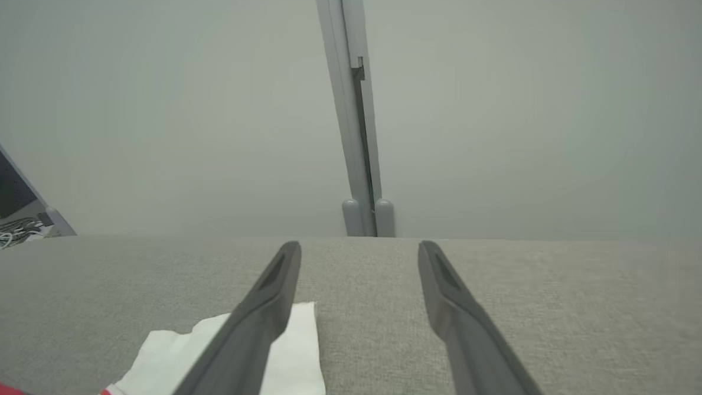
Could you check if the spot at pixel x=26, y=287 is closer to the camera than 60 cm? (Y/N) Y
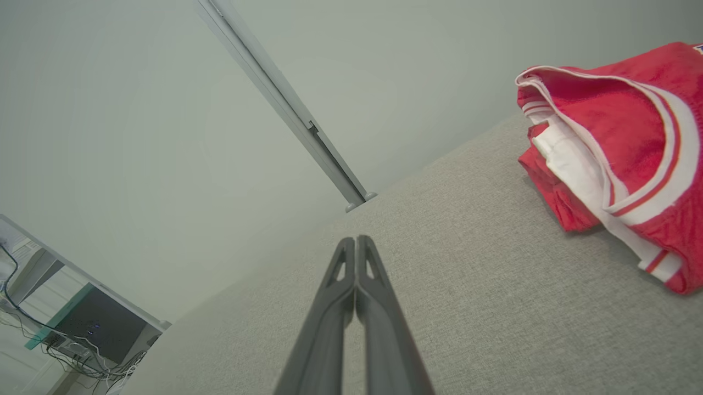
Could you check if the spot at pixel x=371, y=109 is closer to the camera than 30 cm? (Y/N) N
